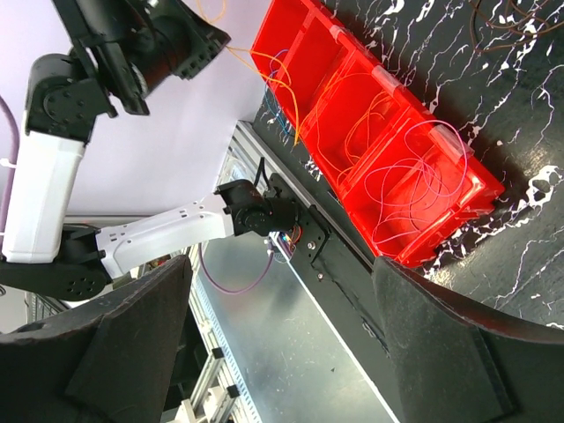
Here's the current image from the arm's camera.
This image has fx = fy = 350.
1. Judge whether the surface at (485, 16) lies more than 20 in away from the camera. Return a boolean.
False
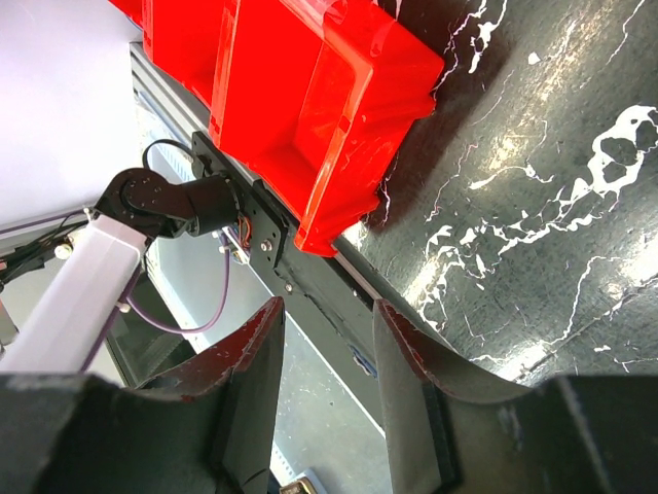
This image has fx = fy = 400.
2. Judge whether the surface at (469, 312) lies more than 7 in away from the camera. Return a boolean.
True
